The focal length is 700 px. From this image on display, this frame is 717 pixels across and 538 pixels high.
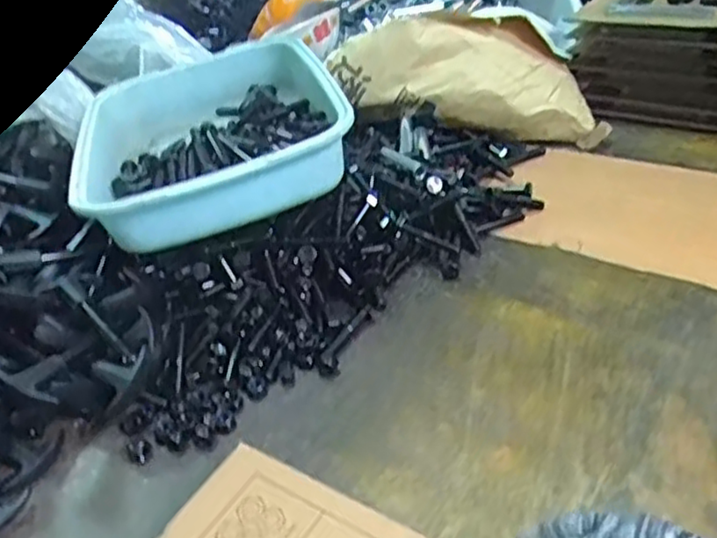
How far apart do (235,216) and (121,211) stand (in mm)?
87

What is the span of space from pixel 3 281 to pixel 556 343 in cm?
44.5

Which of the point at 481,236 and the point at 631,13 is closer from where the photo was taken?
the point at 481,236

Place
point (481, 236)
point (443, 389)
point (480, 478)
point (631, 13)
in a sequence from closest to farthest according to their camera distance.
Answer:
point (480, 478), point (443, 389), point (481, 236), point (631, 13)

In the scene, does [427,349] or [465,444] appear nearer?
[465,444]

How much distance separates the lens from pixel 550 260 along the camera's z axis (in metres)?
0.62

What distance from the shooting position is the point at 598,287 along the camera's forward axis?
1.886 feet

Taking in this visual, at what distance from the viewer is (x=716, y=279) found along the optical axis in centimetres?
56.5

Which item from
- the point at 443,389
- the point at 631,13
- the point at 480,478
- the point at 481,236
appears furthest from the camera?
the point at 631,13

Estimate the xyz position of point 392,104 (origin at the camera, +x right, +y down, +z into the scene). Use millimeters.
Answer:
(38, -184, 779)

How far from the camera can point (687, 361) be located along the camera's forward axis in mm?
493

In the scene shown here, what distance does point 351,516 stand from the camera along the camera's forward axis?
0.40 meters

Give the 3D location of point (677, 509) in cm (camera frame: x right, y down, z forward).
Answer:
(18.7, 14.1, 40.7)

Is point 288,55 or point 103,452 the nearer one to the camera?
point 103,452

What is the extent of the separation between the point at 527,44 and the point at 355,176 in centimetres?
27.5

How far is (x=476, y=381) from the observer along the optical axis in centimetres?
51.2

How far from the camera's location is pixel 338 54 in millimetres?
790

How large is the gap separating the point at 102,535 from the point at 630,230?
0.50 m

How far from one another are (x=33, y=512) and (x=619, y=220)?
541 mm

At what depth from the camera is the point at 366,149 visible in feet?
2.39

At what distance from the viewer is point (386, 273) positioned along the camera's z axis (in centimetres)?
61.9

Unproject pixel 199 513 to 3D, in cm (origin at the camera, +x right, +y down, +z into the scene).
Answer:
(-9.7, 14.8, 42.1)

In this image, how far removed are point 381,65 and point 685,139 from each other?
0.34 meters
